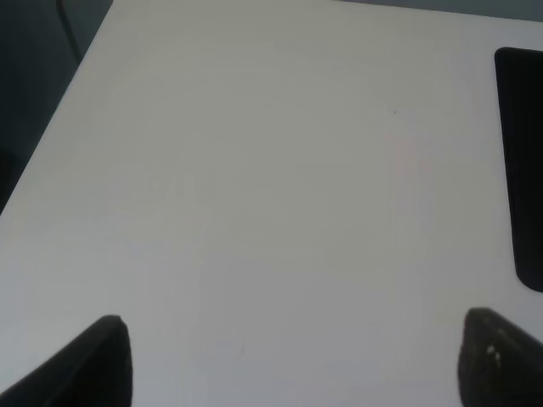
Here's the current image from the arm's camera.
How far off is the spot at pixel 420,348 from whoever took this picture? 0.409 m
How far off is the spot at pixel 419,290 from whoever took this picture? 0.439 m
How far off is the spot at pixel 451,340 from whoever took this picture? 0.414 m
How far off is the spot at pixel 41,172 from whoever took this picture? 0.491 m
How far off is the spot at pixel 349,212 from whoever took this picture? 0.481 m
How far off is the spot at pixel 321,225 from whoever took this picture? 0.471 m
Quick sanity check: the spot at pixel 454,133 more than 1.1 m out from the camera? no
